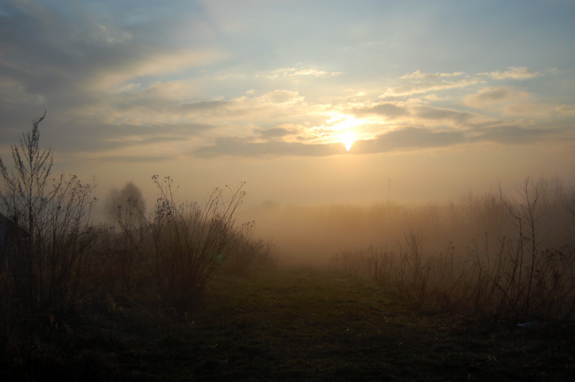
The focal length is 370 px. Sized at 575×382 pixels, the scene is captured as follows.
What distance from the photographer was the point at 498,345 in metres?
5.03

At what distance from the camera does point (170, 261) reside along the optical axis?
815cm

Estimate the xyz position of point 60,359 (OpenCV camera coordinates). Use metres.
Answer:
(-2.51, 1.86, 4.04)

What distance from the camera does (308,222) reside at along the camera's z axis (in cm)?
4853

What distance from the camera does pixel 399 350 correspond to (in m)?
4.98

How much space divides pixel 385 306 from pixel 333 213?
36059mm

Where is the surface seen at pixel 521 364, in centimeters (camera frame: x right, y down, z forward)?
(271, 201, 423)

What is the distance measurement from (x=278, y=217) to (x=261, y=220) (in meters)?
3.26

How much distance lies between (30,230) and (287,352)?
13.3 feet

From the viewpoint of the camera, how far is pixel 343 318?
23.0ft

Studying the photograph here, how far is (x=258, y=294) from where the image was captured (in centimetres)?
956

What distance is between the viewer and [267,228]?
50.1 metres

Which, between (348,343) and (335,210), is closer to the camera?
(348,343)

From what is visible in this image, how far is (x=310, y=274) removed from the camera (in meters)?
14.6

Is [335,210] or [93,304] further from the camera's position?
[335,210]

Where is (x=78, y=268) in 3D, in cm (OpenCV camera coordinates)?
(-367, 137, 643)

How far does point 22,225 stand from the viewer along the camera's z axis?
17.5 ft

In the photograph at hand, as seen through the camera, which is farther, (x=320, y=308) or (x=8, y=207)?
(x=320, y=308)

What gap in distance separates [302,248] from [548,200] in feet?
67.9

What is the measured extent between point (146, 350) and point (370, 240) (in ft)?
97.9

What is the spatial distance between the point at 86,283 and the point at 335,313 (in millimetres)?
4975

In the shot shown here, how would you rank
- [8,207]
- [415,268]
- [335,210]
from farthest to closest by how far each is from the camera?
[335,210] > [415,268] > [8,207]

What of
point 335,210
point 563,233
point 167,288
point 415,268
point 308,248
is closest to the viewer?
point 167,288
